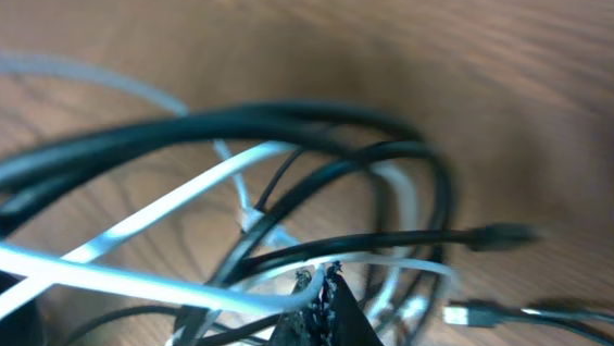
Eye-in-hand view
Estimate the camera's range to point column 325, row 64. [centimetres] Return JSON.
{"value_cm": 32.7}

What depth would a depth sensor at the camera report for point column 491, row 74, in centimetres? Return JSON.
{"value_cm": 27.7}

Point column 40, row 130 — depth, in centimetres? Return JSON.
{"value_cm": 42.6}

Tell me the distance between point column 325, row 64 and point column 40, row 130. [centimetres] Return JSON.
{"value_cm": 35.7}

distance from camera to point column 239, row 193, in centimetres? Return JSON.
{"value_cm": 31.4}

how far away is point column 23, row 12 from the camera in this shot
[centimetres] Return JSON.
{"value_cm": 51.7}

